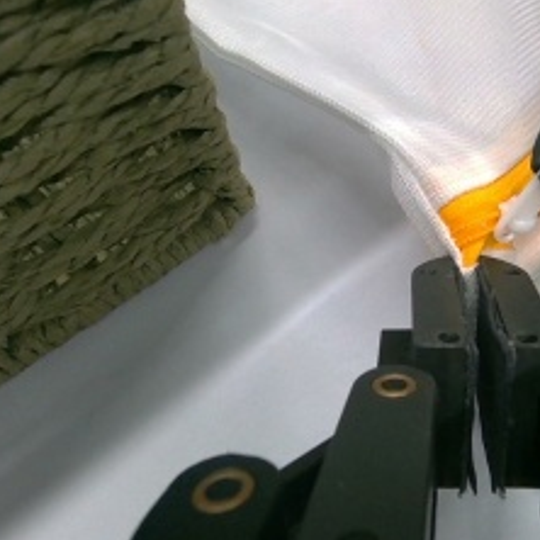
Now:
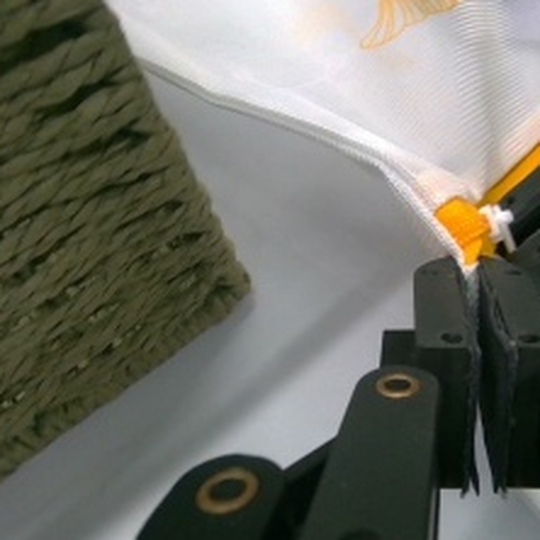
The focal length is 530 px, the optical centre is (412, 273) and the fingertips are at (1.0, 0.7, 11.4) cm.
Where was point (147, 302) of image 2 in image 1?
[138, 210]
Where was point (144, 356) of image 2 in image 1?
[134, 273]
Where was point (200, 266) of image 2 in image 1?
[200, 171]
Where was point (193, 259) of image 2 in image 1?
[193, 161]
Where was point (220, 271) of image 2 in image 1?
[222, 179]
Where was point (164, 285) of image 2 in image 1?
[157, 192]
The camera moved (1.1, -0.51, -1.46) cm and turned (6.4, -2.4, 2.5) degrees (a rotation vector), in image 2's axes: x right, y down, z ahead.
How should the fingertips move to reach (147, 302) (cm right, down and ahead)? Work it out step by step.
Same point in image 1: (138, 210)
Lens distortion: small
Corrected for the turn = (138, 210) rotated by (-6.4, 2.4, -2.5) degrees = (166, 281)
Shift in y = 281 − 302 = -21 px
Pixels from centre = 281 − 273 = 8 px
Depth = (focal length × move down − pixels from centre × move ahead) / shift = (530 × (-0.51) − 8 × (-1.46)) / (-21) = (-270.3 − (-11.68)) / (-21) = -258.62 / (-21) = 12.3 cm
Right of the camera = (x − centre x) × depth / focal length = (147 − 412) × 12.3 / 530 = -6.2 cm
Down from the camera = (y − centre y) × depth / focal length = (302 − 273) × 12.3 / 530 = 0.7 cm
From the fingertips = (right, down, depth) − fingertips = (-6.2, 0.7, 12.3) − (1.0, 0.7, 11.4) = (-7.2, 0.0, 0.9) cm
Would closing now pinch that exact spot? no
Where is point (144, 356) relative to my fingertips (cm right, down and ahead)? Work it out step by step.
Same point in image 1: (134, 273)
Lens distortion: small
Corrected for the turn = (134, 273) rotated by (-6.4, 2.4, -2.5) degrees = (161, 343)
Shift in x = 161 − 144 = 17 px
Pixels from centre = 161 − 412 = -251 px
Depth = (focal length × move right − pixels from centre × move ahead) / shift = (530 × 1.1 − (-251) × (-1.46)) / 17 = (583 − 366.46) / 17 = 216.54 / 17 = 12.7 cm
Right of the camera = (x − centre x) × depth / focal length = (144 − 412) × 12.7 / 530 = -6.4 cm
Down from the camera = (y − centre y) × depth / focal length = (356 − 273) × 12.7 / 530 = 2.0 cm
From the fingertips = (right, down, depth) − fingertips = (-6.4, 2.0, 12.7) − (1.0, 0.7, 11.4) = (-7.4, 1.3, 1.3) cm
Would closing now pinch that exact spot? no
